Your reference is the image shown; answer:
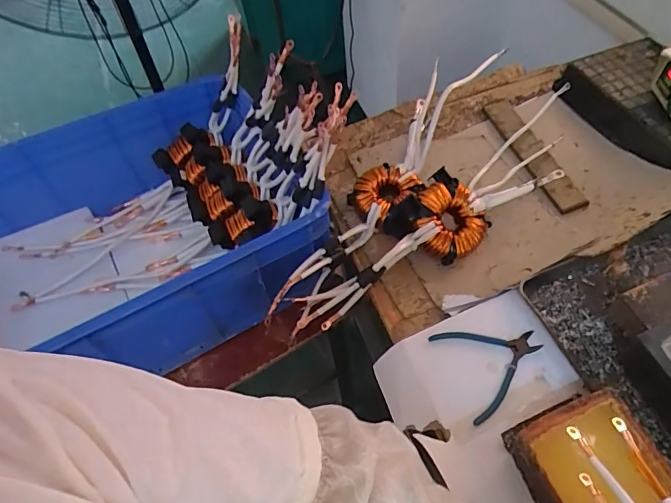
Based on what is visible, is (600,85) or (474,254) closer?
(474,254)

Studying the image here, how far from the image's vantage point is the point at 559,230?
29.01 inches

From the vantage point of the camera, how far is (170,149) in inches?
35.35

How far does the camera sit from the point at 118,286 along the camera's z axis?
2.750 ft

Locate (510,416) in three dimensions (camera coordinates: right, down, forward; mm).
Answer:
(219, 207, 553)

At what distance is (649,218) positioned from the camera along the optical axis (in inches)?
25.75

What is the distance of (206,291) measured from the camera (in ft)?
2.151

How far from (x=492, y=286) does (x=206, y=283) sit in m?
0.415

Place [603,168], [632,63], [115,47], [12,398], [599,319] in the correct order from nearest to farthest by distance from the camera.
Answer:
[12,398]
[599,319]
[603,168]
[632,63]
[115,47]

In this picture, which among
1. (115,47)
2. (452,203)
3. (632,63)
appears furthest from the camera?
(115,47)

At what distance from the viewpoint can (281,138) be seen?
72.9 centimetres

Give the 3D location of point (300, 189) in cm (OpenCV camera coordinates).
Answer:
(-5.1, -9.4, 69.3)

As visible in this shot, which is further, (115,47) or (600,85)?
(115,47)

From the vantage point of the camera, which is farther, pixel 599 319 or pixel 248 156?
pixel 248 156

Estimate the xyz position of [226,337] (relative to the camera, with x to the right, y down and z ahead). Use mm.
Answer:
(-176, 141, 765)

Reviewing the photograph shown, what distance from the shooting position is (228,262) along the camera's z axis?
2.075 ft

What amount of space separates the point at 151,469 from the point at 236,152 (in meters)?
0.704

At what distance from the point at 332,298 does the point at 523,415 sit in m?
0.303

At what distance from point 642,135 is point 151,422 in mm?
905

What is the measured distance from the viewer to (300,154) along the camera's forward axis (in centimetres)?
70.2

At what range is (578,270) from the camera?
0.655m

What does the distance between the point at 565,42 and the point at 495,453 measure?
1633mm

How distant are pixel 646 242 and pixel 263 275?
60.6cm
